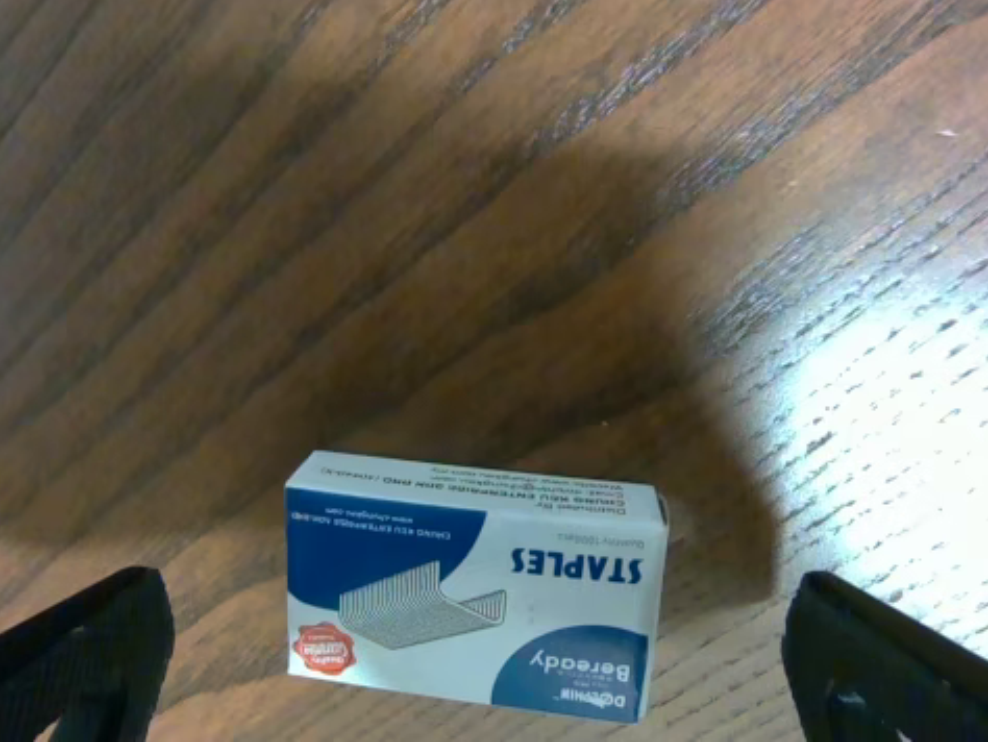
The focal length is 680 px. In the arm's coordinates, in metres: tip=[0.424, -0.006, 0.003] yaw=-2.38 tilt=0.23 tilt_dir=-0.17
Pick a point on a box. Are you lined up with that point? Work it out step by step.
Box: at (474, 574)
Spot straight below the gripper: (464, 607)
Offset right in the image ~ 0.002 m
Offset up in the image ~ 0.008 m
Image right, in the arm's axes = (cos(yaw), sin(yaw)) = (cos(-2.38), sin(-2.38)) = (-0.724, -0.690)
Image up, in the arm's axes = (-sin(yaw), cos(yaw)) = (0.690, -0.724)
Move = offset right * image right + offset up * image up = 0.002 * (-0.724, -0.690) + 0.008 * (0.690, -0.724) = (0.004, -0.007) m
Goal = tip + move = (0.424, -0.006) + (0.004, -0.007) = (0.428, -0.013) m
Distance to move = sqrt(0.004**2 + (-0.007)**2) = 0.008 m
Lined up (within 0.02 m)? 0.008 < 0.02, so yes
